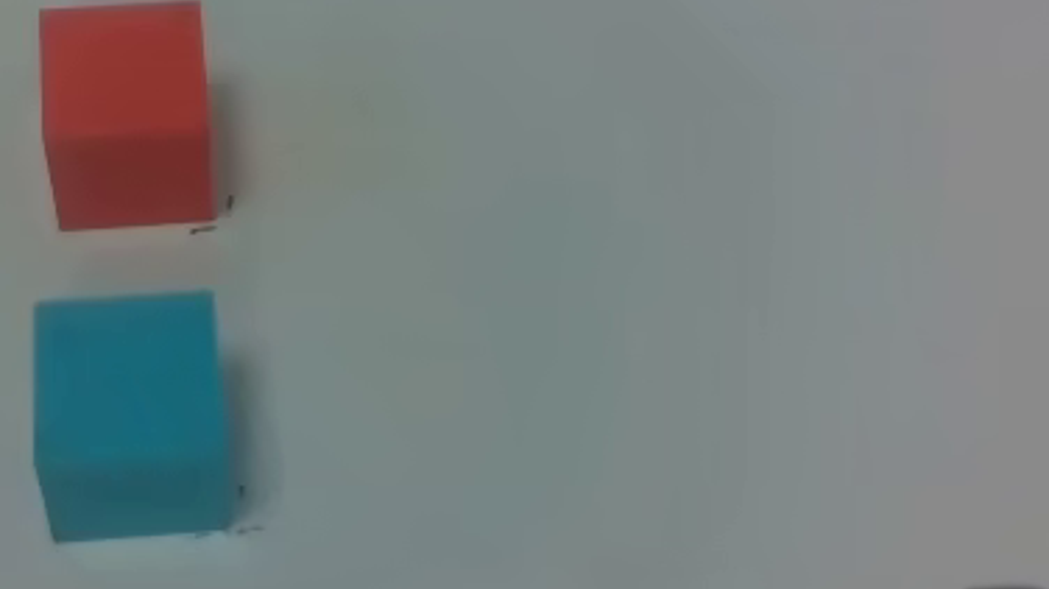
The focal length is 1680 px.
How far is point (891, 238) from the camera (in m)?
0.430
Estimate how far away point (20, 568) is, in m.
0.380
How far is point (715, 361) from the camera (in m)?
0.409
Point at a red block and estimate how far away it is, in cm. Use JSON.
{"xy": [121, 110], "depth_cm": 40.2}
